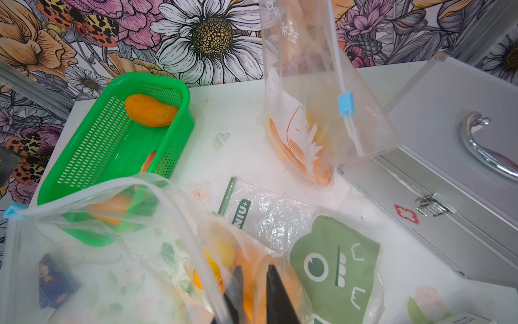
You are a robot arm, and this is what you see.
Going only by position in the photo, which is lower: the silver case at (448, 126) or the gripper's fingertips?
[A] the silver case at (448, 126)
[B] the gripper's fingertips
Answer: B
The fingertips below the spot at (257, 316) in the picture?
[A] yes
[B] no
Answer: B
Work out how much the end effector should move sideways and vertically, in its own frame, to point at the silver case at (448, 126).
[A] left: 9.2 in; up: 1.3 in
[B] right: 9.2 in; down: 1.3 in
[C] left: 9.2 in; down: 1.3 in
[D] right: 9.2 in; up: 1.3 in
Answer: D
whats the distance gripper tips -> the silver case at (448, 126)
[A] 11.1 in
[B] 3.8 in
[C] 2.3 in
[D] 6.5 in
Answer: A
